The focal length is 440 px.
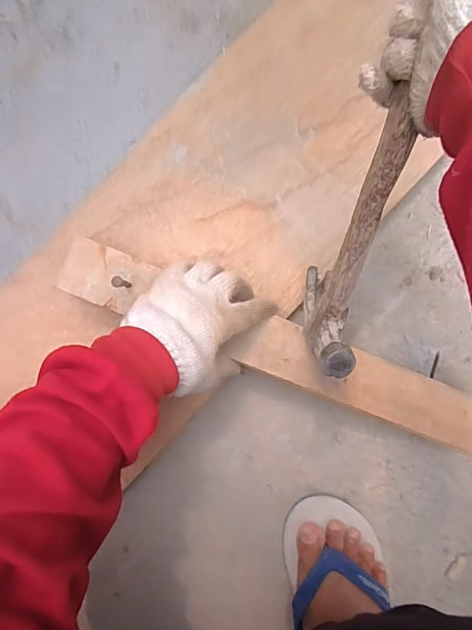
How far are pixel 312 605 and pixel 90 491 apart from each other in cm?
28.3

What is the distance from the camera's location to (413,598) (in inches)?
17.26

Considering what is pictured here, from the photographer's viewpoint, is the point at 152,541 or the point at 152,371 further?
the point at 152,541

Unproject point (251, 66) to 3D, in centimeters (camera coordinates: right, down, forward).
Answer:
(1.9, -24.9, 50.4)

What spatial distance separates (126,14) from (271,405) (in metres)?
0.446

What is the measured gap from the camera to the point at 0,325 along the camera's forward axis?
0.469m

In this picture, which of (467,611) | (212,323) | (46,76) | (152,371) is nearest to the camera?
(152,371)

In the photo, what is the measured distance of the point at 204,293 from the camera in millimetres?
384

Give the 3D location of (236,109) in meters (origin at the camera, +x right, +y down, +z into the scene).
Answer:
(0.002, -0.205, 0.497)

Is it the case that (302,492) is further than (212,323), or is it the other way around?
(302,492)

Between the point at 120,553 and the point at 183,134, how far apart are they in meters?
0.452

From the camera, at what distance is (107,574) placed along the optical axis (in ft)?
1.476

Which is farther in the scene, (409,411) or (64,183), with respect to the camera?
(64,183)

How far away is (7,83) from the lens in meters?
0.525

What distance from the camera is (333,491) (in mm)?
461

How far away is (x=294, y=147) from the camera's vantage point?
0.495m

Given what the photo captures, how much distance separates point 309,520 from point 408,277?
0.943 feet

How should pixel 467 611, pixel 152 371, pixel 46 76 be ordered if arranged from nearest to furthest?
1. pixel 152 371
2. pixel 467 611
3. pixel 46 76

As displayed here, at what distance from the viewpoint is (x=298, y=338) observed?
0.434 m

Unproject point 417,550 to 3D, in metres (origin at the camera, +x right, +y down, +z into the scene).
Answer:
(0.209, 0.270, 0.456)

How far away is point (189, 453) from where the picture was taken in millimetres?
463

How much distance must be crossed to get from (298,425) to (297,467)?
4.8 centimetres

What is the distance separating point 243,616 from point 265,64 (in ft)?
1.966
